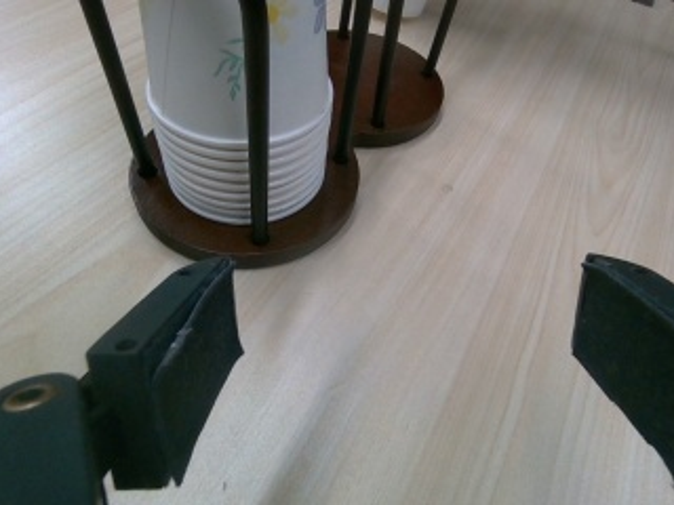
Question: Quick one: depth of the spot at pixel [283, 171] (inches)? Round it. Leave out the unit.
Answer: 7

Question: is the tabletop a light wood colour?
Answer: Yes, light wood grain.

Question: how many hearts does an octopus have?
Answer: An octopus has three hearts.

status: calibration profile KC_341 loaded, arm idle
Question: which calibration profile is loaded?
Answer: KC_341

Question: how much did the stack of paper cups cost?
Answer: The photo doesn't show a price, so I can't tell.

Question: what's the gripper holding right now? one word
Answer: Nothing

